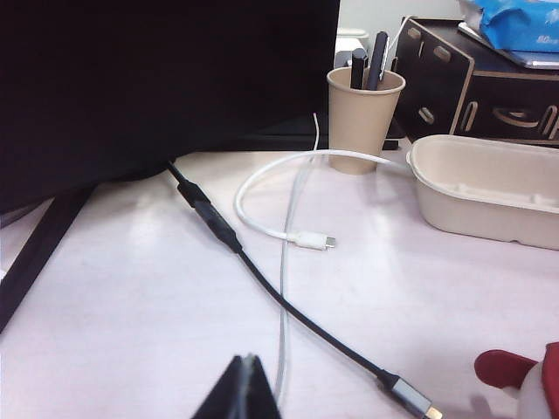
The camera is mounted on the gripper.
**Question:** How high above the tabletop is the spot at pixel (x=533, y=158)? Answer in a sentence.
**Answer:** It's 41 millimetres up.

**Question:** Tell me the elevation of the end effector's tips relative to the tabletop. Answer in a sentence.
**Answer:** The drop is 123 millimetres.

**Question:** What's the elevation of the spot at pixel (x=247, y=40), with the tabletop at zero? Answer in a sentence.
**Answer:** Its height is 130 millimetres.

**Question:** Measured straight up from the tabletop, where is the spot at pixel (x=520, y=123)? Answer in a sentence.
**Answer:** Its height is 66 millimetres.

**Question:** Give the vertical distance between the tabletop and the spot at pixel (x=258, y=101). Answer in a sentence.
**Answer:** It's 76 millimetres up.

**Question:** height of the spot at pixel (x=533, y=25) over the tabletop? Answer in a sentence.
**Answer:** Its height is 143 millimetres.

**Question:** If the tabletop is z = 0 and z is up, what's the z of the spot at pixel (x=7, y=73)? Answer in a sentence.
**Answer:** Its height is 133 millimetres.

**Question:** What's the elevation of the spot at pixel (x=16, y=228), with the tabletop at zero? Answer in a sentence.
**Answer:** Its height is 0 millimetres.

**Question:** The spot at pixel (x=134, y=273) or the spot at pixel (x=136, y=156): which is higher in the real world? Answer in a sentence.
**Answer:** It's the spot at pixel (x=136, y=156).

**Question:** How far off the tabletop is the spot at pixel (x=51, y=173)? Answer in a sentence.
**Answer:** Its height is 60 millimetres.

